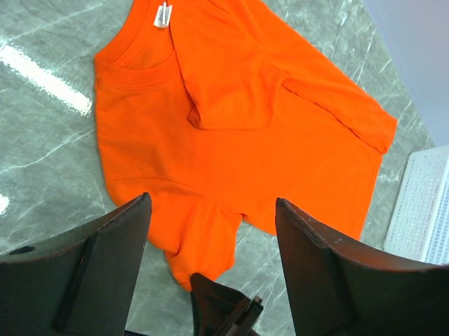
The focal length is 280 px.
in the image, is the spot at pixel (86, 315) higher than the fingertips no
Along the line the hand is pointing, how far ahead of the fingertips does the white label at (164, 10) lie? roughly 258 mm
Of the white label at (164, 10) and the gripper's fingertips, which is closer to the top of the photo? the white label at (164, 10)
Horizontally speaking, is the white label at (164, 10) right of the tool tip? no
